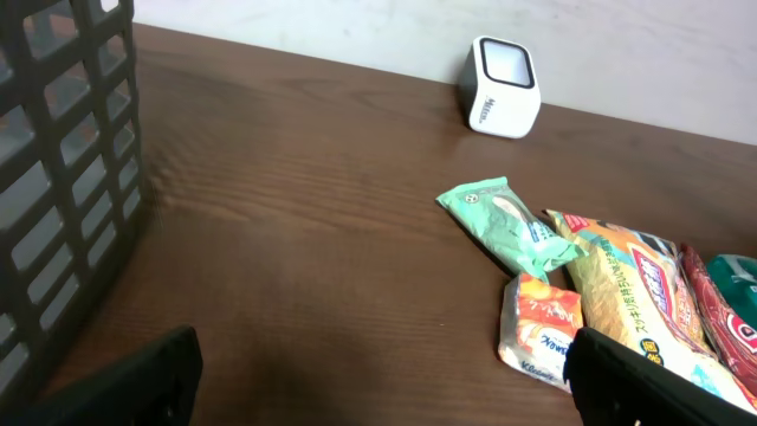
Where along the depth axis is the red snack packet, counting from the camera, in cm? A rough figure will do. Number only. 30
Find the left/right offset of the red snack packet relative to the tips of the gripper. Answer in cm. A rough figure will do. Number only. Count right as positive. 28
